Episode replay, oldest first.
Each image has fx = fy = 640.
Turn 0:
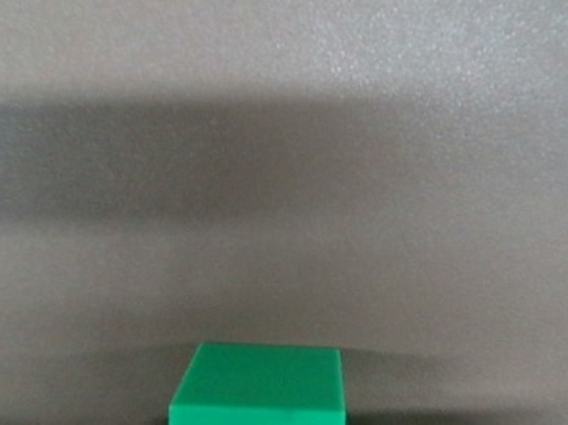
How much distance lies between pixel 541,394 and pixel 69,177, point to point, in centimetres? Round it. Looks like 12 centimetres.
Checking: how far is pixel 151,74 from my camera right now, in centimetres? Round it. Looks like 14 centimetres.
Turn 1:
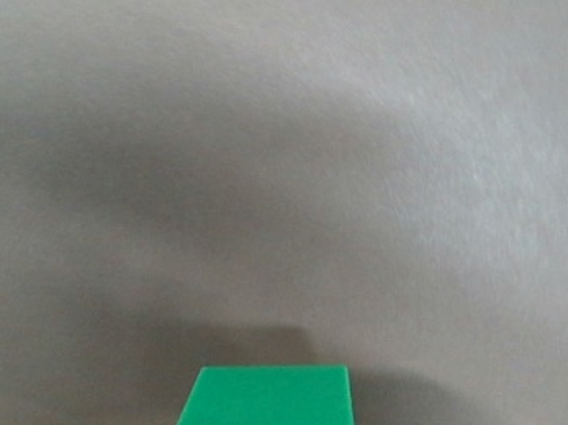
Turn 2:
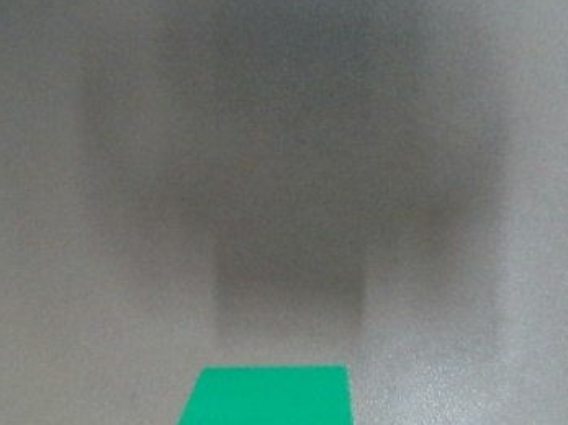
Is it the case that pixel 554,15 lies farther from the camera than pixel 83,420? No
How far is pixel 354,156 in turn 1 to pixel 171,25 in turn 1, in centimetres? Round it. Around 6 centimetres.
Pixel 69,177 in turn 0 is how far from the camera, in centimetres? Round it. That's 15 centimetres.
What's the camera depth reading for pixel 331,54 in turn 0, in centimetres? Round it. I'd say 14 centimetres.
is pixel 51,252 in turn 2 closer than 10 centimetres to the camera No
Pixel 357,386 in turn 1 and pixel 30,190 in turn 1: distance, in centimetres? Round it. Looks like 10 centimetres.
